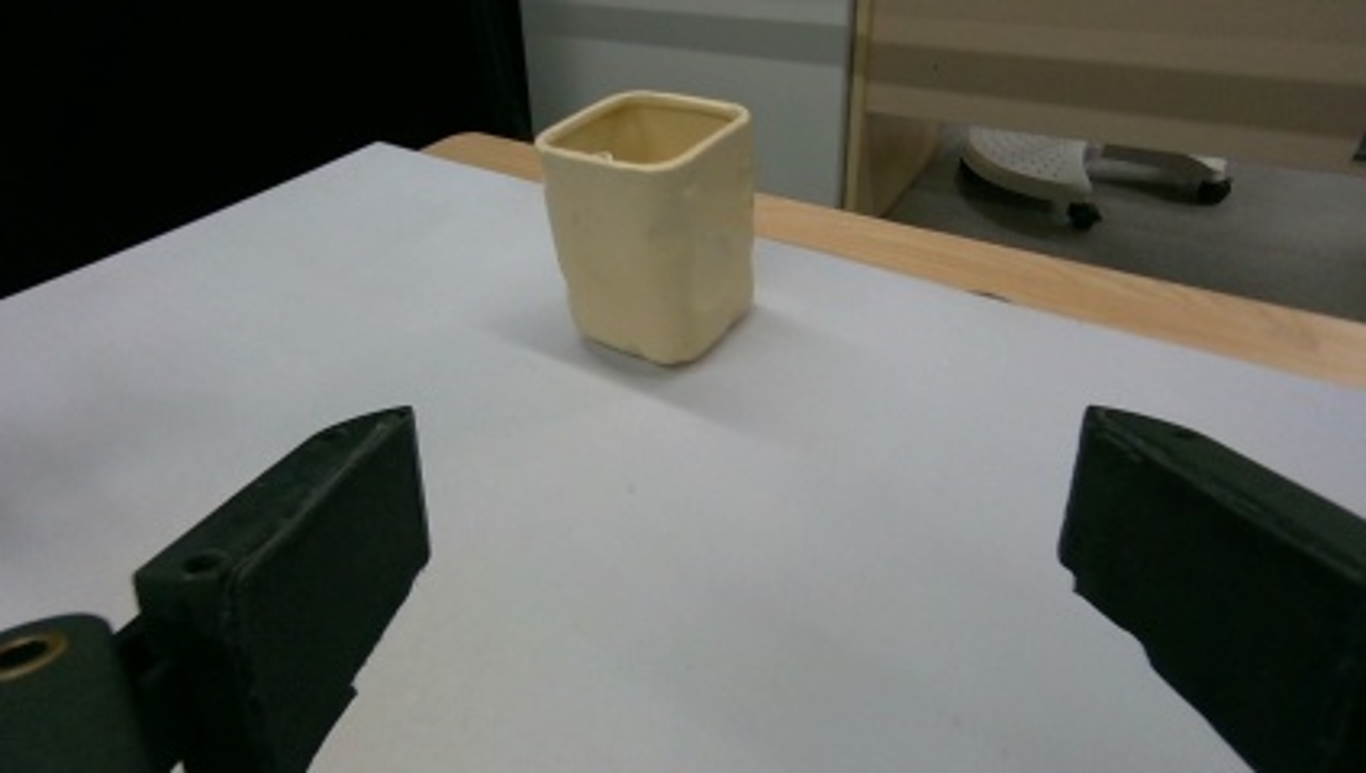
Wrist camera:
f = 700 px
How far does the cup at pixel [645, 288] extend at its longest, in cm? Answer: 13.4 cm
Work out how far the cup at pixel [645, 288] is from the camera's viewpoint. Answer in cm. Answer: 31.7 cm
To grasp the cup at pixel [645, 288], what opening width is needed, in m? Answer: 0.095 m
